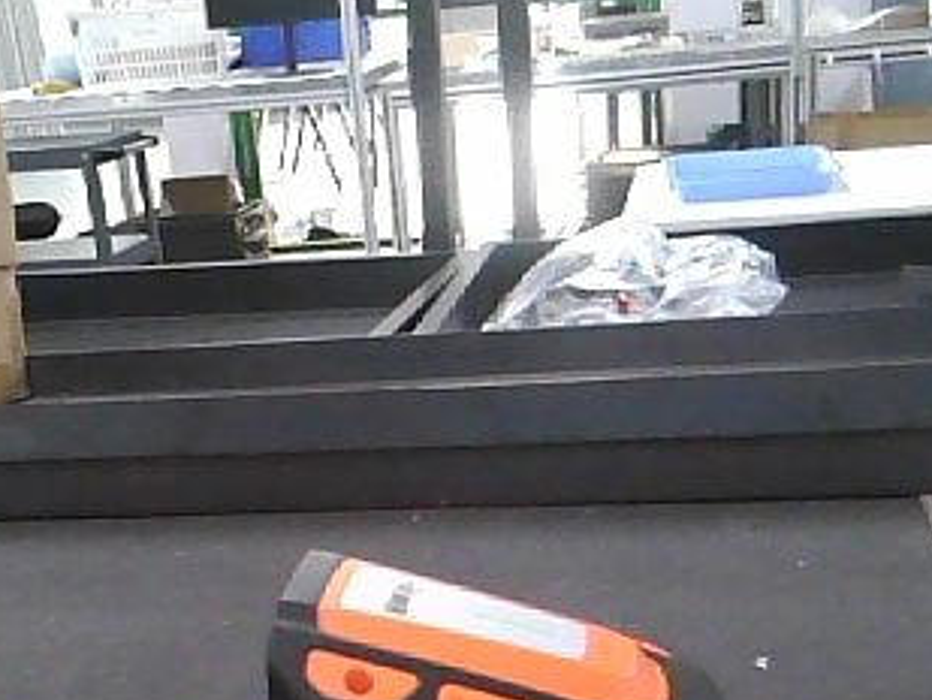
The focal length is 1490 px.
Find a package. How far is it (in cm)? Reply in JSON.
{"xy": [619, 270], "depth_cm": 157.8}
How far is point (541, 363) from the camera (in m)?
1.109
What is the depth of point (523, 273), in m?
1.793
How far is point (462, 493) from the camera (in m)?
0.891
